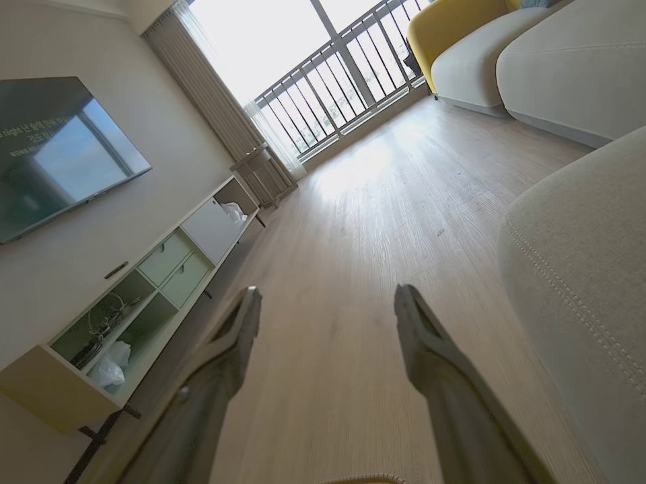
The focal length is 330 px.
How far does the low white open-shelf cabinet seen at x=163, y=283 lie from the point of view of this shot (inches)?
59.7
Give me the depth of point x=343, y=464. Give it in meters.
0.665
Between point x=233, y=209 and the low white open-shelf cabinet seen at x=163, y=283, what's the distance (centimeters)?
86.5
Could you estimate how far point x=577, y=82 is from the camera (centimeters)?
81.6
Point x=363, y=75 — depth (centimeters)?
320.1
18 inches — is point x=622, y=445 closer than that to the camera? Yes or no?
Yes.
